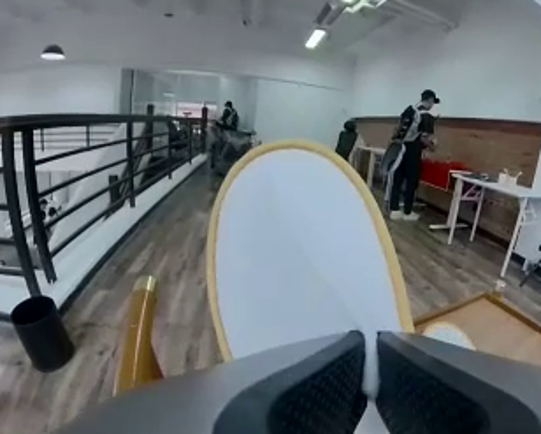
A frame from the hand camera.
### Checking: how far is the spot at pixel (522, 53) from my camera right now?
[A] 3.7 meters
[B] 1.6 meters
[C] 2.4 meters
B

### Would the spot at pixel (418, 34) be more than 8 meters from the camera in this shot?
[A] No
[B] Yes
A

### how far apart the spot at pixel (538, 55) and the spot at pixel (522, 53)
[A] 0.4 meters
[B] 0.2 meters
B

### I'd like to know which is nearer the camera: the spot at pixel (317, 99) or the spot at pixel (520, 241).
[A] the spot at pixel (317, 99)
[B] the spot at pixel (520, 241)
B

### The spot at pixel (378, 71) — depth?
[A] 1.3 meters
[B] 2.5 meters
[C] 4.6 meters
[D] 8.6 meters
C

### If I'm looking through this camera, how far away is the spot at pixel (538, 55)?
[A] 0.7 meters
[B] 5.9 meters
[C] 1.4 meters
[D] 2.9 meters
C

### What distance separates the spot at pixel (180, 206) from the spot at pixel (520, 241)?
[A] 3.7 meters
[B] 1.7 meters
A

